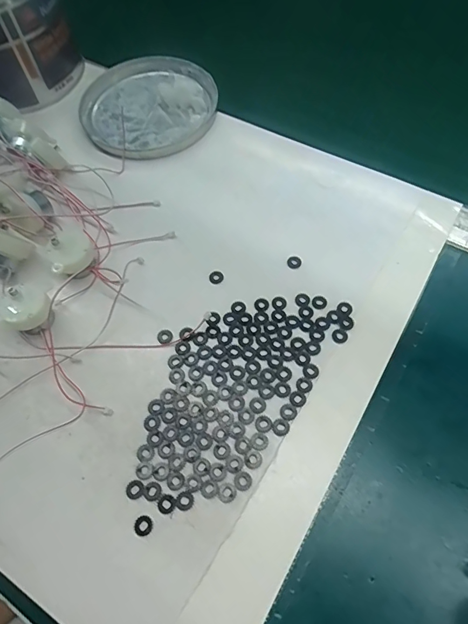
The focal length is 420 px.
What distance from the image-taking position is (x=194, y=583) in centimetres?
22.6

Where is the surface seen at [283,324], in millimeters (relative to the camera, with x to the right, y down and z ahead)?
(35, 9, 296)

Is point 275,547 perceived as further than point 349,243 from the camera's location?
No

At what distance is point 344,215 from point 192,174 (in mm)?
133

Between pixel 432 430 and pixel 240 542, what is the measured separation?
13.4cm

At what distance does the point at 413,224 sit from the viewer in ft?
1.088

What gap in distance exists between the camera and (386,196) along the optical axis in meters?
0.346

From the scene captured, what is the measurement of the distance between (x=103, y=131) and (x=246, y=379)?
277mm

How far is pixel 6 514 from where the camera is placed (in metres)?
0.246

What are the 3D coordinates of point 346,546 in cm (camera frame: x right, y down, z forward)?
(6.2, 13.0, 23.2)

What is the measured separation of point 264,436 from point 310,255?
142mm

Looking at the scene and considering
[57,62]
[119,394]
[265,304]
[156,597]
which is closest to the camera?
[156,597]

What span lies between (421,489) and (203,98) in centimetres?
37.6

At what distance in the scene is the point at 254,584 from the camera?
8.85 inches

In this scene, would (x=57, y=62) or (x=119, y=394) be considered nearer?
(x=119, y=394)

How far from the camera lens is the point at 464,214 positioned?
334mm

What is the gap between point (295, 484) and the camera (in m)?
0.247

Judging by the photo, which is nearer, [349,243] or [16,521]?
[16,521]

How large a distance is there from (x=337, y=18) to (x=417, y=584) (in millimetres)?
1167

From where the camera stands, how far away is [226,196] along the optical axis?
35.1 centimetres

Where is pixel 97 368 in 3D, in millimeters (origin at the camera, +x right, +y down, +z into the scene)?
(-93, 39, 287)

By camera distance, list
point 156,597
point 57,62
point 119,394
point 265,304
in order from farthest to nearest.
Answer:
point 57,62 → point 265,304 → point 119,394 → point 156,597

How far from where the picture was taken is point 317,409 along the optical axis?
0.267m
